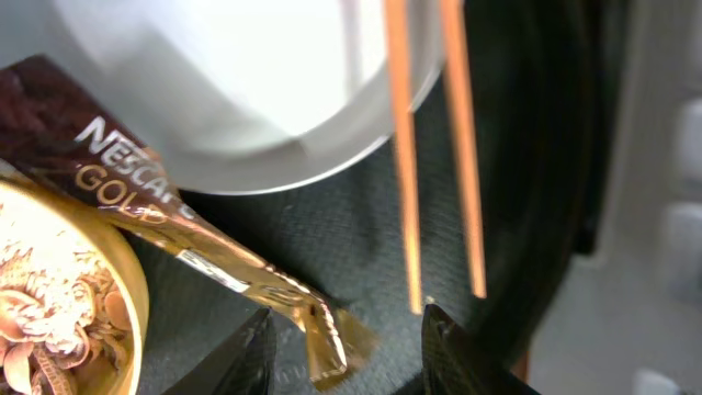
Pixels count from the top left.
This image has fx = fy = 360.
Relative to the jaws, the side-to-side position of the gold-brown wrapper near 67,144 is 9.2 cm to the left.
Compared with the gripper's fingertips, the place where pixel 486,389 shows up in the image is lower.
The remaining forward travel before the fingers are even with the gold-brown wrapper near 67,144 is 4.0 cm.
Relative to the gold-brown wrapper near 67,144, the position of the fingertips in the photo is lower.
